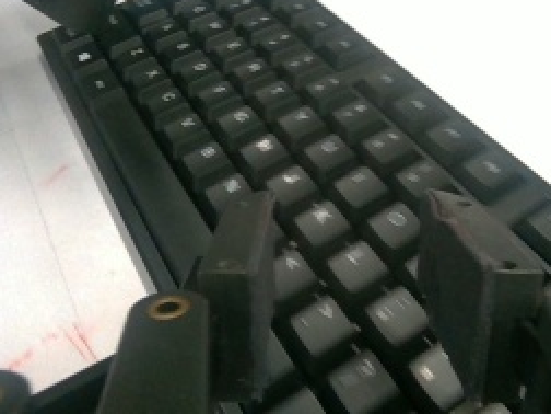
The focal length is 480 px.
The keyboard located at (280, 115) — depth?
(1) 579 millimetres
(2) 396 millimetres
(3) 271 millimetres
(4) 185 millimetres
(4)
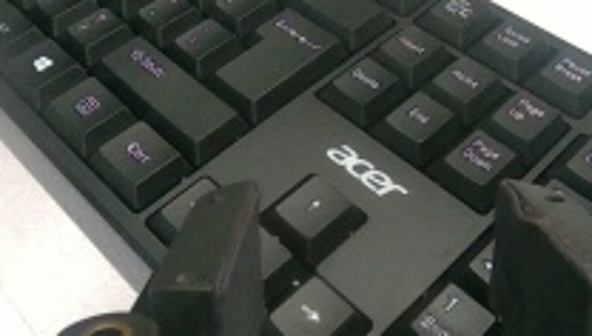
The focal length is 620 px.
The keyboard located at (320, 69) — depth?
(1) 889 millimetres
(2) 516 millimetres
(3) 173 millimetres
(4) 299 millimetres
(3)
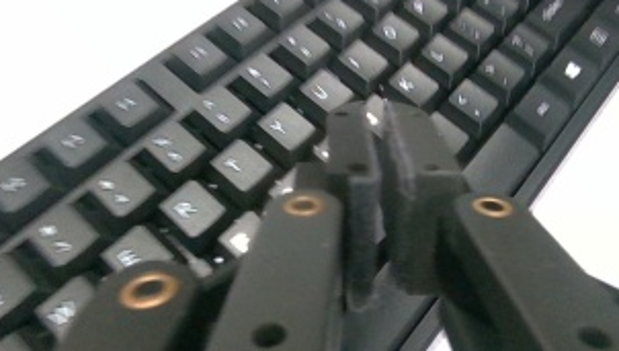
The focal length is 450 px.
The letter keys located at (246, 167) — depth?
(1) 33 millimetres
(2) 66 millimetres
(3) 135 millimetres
(3)
